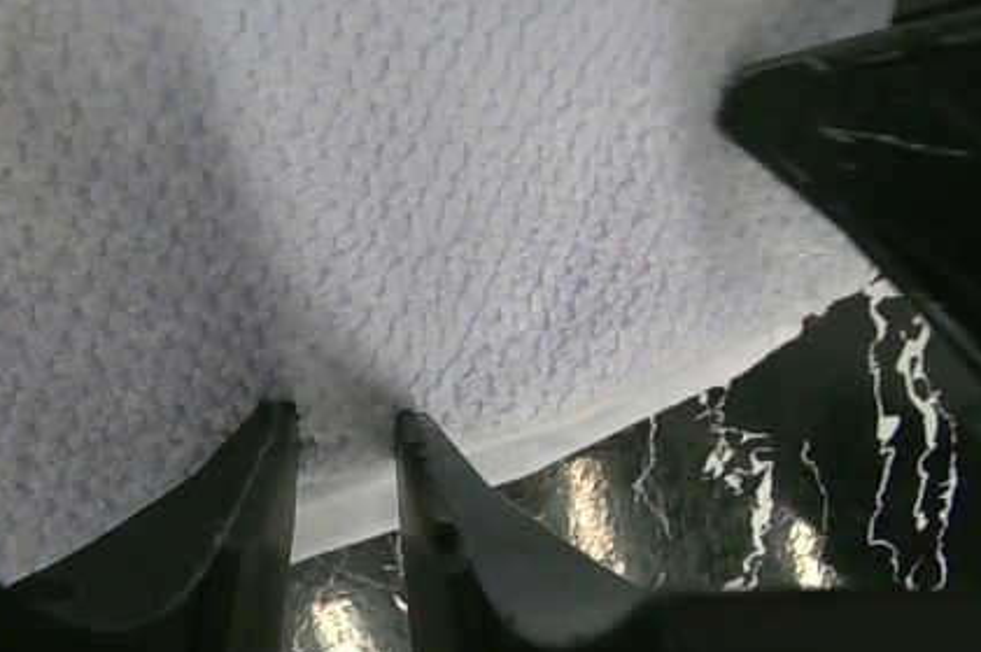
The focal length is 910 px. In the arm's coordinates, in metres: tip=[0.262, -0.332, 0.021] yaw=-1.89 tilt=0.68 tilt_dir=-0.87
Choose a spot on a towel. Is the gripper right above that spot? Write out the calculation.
Towel: at (80, 103)
Where the gripper would land: (338, 432)
Error right in the image ≈ -0.038 m
Error up in the image ≈ 0.054 m
Image right, in the arm's axes = (cos(yaw), sin(yaw)) = (cos(-1.89), sin(-1.89)) = (-0.314, -0.949)
Image up, in the arm's axes = (-sin(yaw), cos(yaw)) = (0.949, -0.314)
Move = error right * image right + error up * image up = -0.038 * (-0.314, -0.949) + 0.054 * (0.949, -0.314) = (0.063, 0.019) m
Target = tip + move = (0.262, -0.332) + (0.063, 0.019) = (0.325, -0.313) m
Distance to move = sqrt(0.063^2 + 0.019^2) = 0.066 m
Lined up (within 0.02 m)? 0.066 >= 0.02, so no
